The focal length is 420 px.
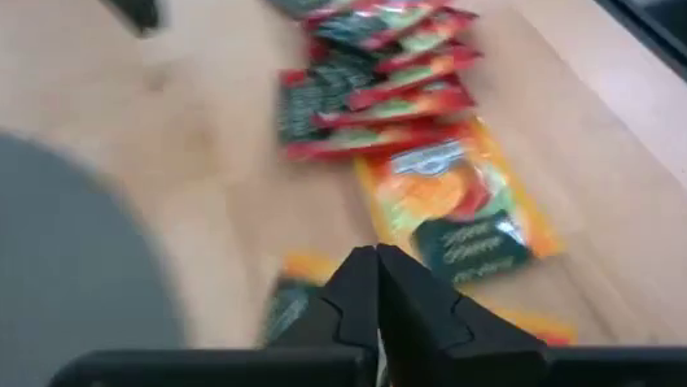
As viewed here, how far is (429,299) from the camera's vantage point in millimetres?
75

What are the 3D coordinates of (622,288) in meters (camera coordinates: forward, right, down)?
(0.165, 0.108, 0.037)

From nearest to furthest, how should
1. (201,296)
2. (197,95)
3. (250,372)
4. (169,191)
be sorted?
(250,372)
(201,296)
(169,191)
(197,95)

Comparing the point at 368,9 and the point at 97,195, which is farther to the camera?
the point at 368,9

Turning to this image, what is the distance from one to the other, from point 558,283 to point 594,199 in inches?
1.73

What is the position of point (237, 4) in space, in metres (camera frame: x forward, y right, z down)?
(0.260, -0.067, -0.120)

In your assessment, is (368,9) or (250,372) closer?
(250,372)

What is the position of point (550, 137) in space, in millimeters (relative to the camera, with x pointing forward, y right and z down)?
(200, 98, -27)

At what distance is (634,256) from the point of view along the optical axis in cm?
17.1

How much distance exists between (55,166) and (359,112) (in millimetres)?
156

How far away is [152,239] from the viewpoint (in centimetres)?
18.5

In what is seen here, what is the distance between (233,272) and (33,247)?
9.6 cm

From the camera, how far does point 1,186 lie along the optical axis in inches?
7.99

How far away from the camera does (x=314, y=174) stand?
0.197m

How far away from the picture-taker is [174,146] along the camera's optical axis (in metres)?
0.209

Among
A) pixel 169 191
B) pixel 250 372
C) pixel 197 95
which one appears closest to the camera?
pixel 250 372

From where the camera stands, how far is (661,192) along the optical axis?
183 millimetres

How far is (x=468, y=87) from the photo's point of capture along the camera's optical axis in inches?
8.53

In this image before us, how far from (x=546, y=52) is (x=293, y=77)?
0.448 feet

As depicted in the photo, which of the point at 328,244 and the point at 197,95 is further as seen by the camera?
the point at 197,95

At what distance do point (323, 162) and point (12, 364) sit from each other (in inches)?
5.93

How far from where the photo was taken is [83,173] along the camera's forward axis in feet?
0.670

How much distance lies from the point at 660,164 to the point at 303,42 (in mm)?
187
